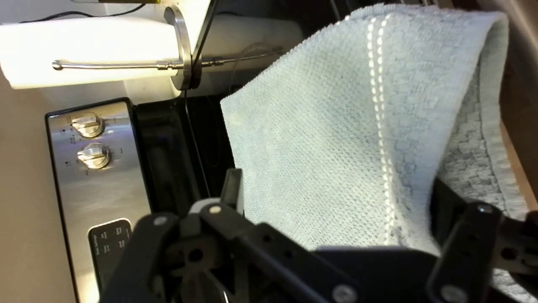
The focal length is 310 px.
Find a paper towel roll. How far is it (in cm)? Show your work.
Location: (105, 39)
Opposite edges: (85, 18), (91, 82)
Apparent size = √((91 - 85)² + (82 - 18)²) = 64 px
Real size ≈ 11.4 cm
Distance from the camera = focal length · real size / apparent size = 310 · 11.4 / 64 = 55.2 cm
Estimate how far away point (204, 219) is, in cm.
11.1
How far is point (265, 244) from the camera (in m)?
0.090
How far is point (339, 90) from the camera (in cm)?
22.9
